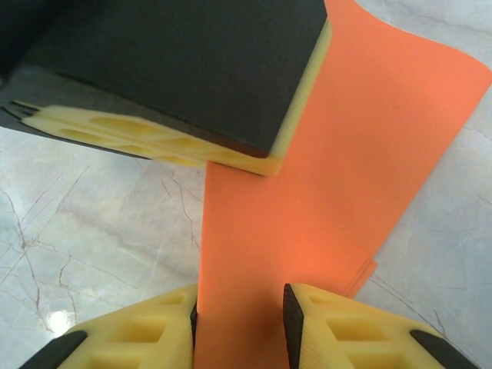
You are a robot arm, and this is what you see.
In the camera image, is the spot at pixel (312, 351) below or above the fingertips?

below

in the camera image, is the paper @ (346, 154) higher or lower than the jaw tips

higher

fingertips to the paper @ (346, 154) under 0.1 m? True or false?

true

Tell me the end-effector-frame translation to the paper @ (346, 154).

right: 0.039 m, up: 0.031 m and forward: 0.044 m

